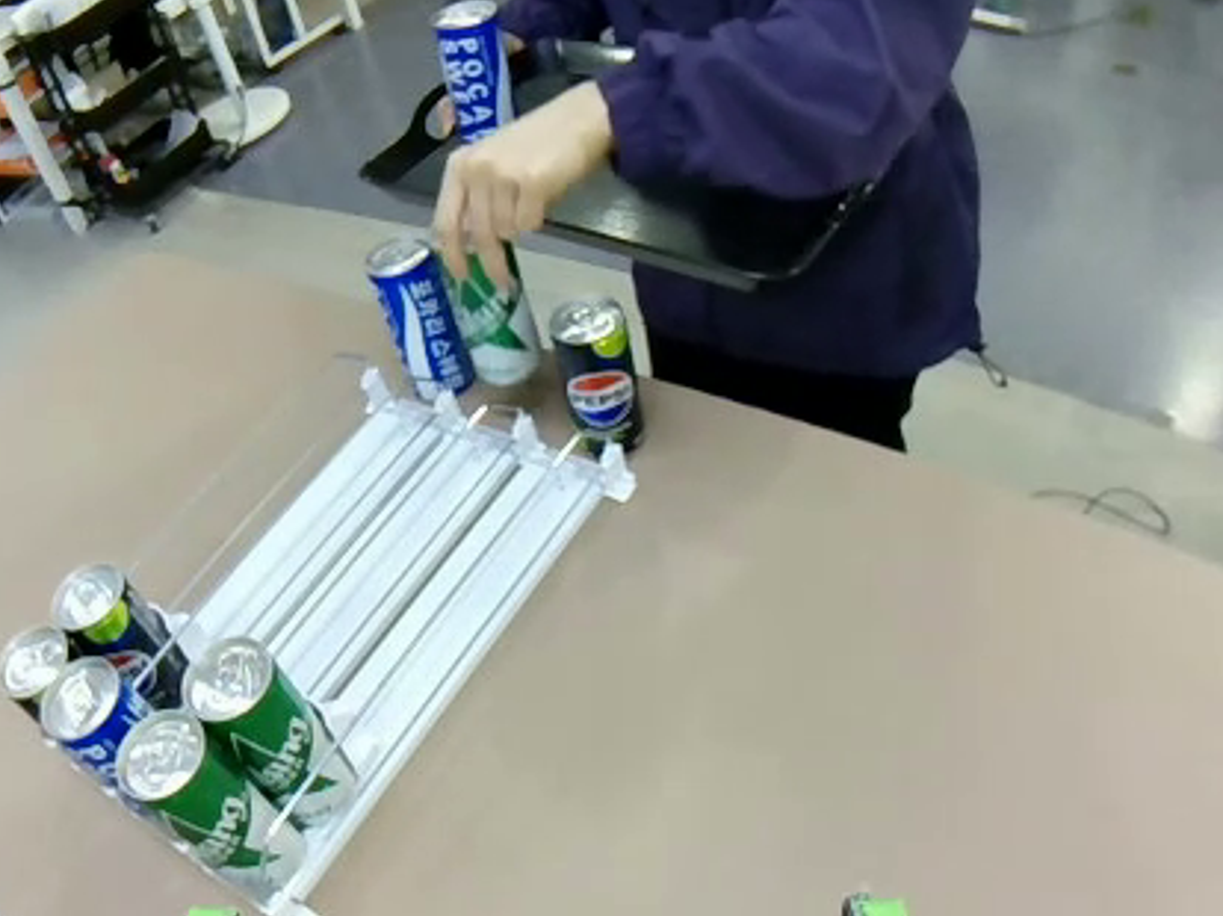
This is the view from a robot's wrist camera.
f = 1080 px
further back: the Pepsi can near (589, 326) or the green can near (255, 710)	the Pepsi can
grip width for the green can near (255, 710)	2 in
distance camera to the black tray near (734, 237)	26 in
